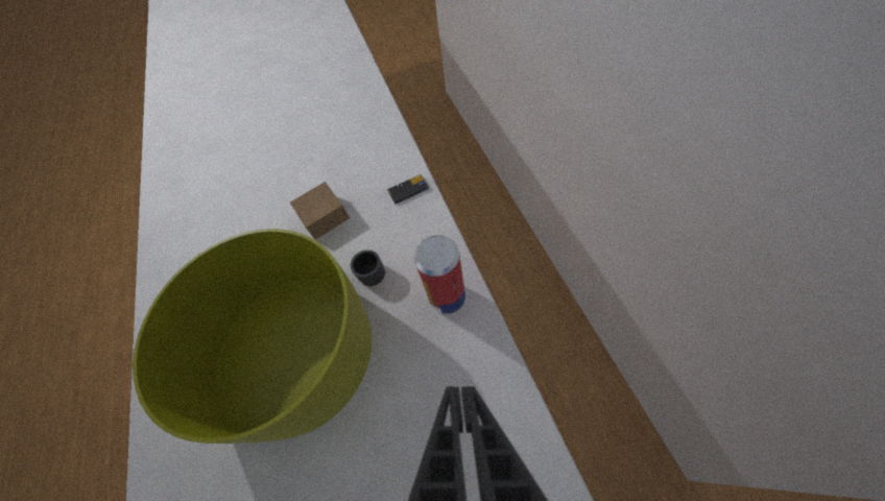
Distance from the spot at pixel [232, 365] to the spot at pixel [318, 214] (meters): 0.25 m
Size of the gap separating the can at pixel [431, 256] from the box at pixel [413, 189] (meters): 0.17 m
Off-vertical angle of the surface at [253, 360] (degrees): 90 deg
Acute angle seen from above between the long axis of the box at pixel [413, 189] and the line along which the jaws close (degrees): 25 deg
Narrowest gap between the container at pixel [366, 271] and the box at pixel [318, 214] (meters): 0.09 m
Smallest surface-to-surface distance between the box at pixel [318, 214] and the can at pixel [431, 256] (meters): 0.20 m
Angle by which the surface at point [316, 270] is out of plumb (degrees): 6 deg
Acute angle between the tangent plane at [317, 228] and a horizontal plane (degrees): 89 deg
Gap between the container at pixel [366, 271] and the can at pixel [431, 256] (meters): 0.08 m
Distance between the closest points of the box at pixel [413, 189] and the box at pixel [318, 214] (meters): 0.08 m
